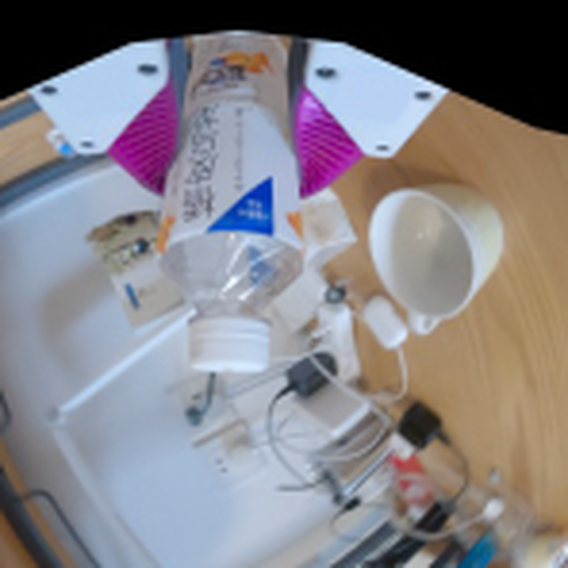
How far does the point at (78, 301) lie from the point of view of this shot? 443 millimetres
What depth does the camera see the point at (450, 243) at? 258 millimetres
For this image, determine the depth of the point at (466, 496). 324 millimetres
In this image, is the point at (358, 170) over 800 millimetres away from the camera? no
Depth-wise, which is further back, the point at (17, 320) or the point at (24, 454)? the point at (17, 320)
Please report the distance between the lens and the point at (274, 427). 479 millimetres
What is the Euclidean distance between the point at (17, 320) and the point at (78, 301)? 111 millimetres
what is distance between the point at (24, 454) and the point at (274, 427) 393 millimetres
